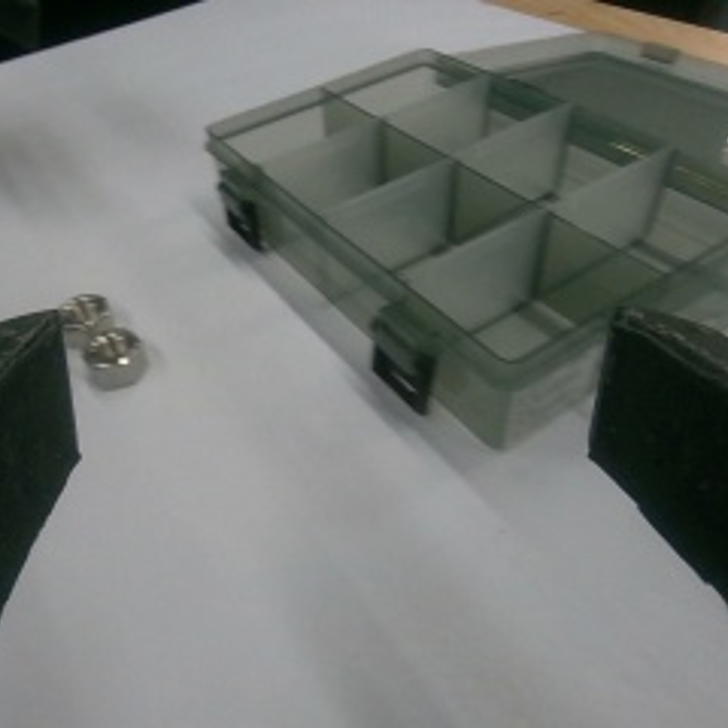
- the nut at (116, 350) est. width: 2.2 centimetres
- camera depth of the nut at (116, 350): 24.9 centimetres
